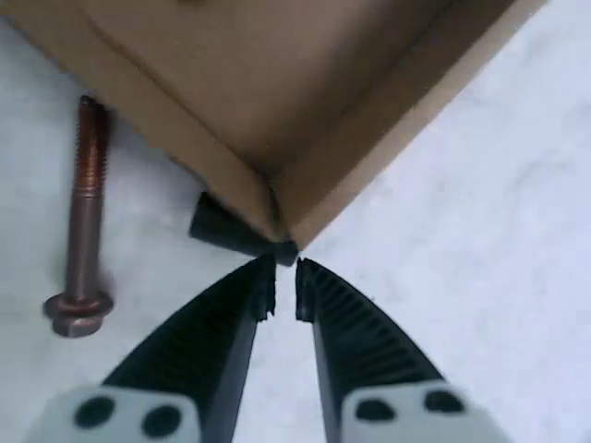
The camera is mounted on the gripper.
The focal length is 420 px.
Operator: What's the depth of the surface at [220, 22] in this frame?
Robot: 12.8 cm
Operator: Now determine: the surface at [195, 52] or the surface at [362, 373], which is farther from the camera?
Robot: The surface at [195, 52]
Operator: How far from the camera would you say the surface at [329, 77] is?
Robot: 13.5 cm
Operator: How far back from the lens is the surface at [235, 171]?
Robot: 12.6 cm
